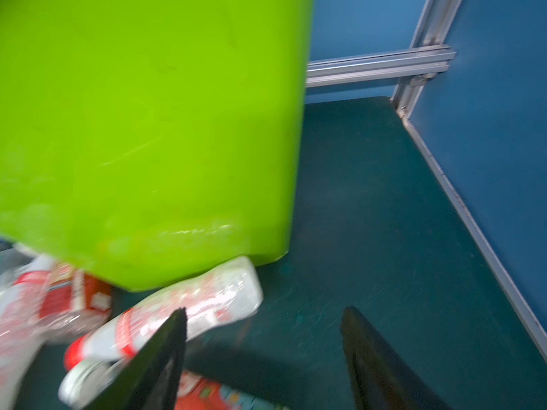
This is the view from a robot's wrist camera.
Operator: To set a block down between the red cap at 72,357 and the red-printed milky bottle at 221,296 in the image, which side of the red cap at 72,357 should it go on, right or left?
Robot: Right
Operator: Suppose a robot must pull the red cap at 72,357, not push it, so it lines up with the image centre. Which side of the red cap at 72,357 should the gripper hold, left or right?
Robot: Right
